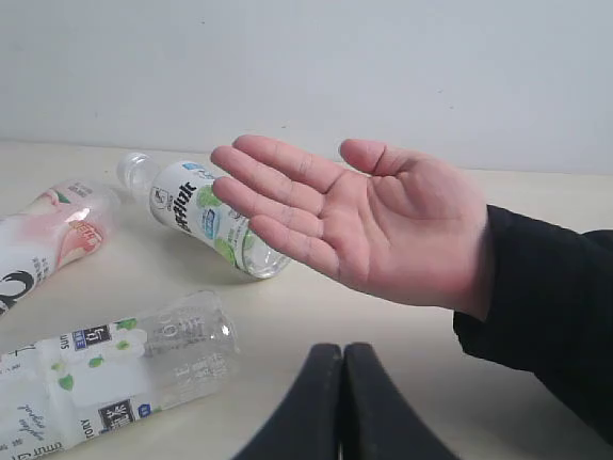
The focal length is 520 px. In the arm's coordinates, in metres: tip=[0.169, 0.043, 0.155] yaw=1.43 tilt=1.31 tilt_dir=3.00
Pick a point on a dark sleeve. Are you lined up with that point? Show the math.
Dark sleeve: at (581, 320)
Spot straight below the gripper: below the image
Gap right in the image: about 0.110 m
Gap up in the image: about 0.095 m
Image right, in the arm's axes = (cos(yaw), sin(yaw)) = (cos(1.43), sin(1.43)) = (0.140, 0.990)
Image up, in the arm's axes = (-sin(yaw), cos(yaw)) = (-0.990, 0.140)
Move = gap right * image right + gap up * image up = 0.110 * (0.140, 0.990) + 0.095 * (-0.990, 0.140) = (-0.079, 0.122) m
Goal = tip + move = (0.169, 0.043) + (-0.079, 0.122) = (0.090, 0.165) m
Length of the move = sqrt((-0.079)^2 + 0.122^2) = 0.145 m
Lined up (within 0.02 m)? 0.145 >= 0.02, so no
